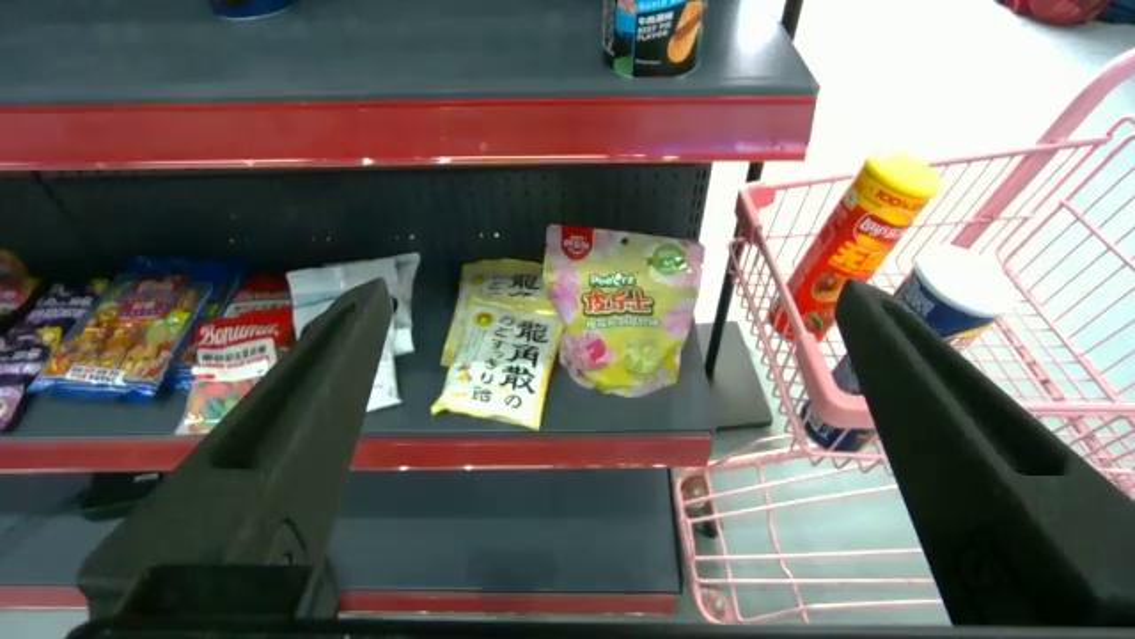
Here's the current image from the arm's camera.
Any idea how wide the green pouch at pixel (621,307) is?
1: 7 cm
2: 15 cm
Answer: 2
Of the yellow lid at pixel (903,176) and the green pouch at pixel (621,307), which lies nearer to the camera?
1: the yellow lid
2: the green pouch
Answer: 1
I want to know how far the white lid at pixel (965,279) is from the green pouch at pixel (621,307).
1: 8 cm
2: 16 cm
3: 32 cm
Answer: 3
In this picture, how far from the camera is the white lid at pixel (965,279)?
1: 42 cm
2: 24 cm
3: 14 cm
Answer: 1
